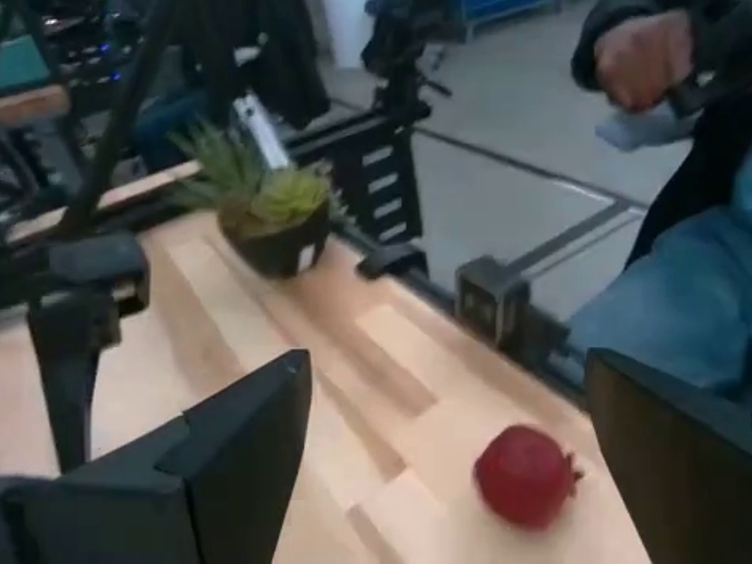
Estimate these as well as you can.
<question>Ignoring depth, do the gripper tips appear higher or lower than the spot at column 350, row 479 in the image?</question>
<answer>The gripper tips are higher in the image.</answer>
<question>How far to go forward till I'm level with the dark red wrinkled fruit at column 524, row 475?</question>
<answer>Only counting the approach direction, the dark red wrinkled fruit at column 524, row 475 is forward of the fingertip plane by 9.4 centimeters.</answer>
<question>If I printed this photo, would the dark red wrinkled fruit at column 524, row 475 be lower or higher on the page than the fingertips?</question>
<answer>The dark red wrinkled fruit at column 524, row 475 is lower in the photo.</answer>
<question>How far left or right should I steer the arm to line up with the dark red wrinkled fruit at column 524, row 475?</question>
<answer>The off-center distance of the dark red wrinkled fruit at column 524, row 475 from the gripper centerline is 4.2 centimeters to the right.</answer>
